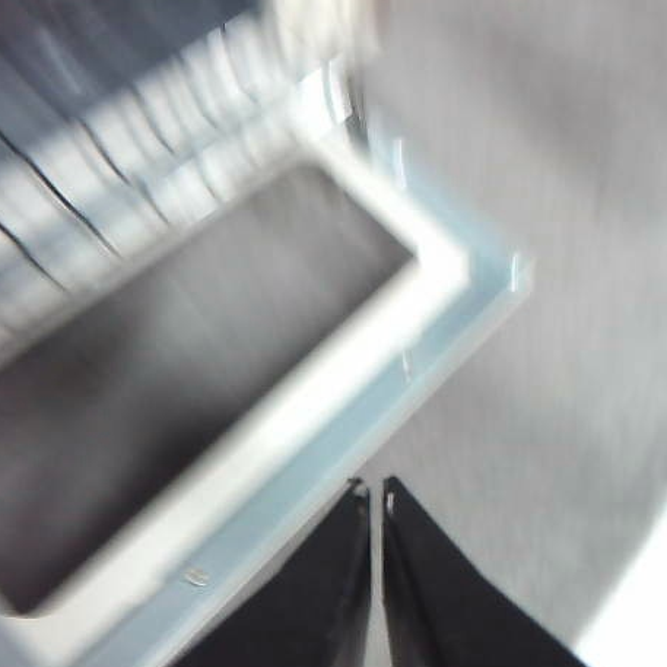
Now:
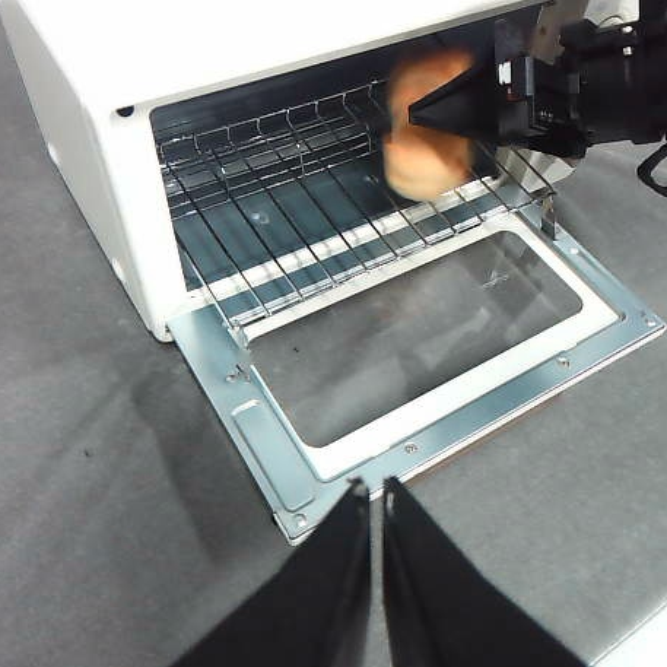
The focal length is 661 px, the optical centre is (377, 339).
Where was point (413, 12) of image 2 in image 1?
out of view
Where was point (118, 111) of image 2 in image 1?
out of view
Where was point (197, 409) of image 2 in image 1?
out of view
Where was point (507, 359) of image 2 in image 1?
[326, 382]
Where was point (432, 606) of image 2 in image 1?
on the gripper
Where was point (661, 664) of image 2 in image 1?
out of view
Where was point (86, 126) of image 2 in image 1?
out of view
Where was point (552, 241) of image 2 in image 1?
[369, 169]
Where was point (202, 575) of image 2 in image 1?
out of view
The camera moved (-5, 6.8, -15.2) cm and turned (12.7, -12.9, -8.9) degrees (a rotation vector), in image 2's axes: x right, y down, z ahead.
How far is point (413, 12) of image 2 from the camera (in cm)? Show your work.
Same point in image 1: out of view, so can't triangulate
Depth ~ 33.1 cm
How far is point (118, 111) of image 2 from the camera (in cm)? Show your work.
Same point in image 1: out of view, so can't triangulate
Depth ~ 28.1 cm
